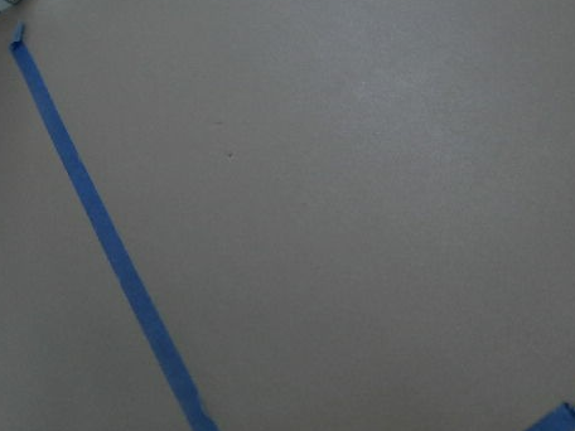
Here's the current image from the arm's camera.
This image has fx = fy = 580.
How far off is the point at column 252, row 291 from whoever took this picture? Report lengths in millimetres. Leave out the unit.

270

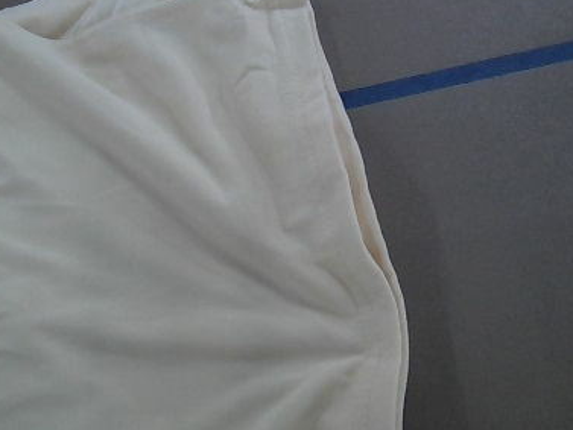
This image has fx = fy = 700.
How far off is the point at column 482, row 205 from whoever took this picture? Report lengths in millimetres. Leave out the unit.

311

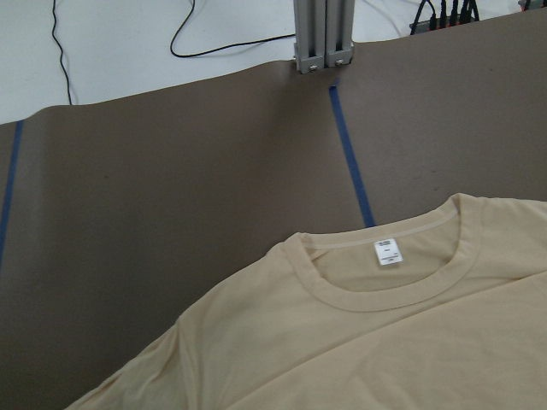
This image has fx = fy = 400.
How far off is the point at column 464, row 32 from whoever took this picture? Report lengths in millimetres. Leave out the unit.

489

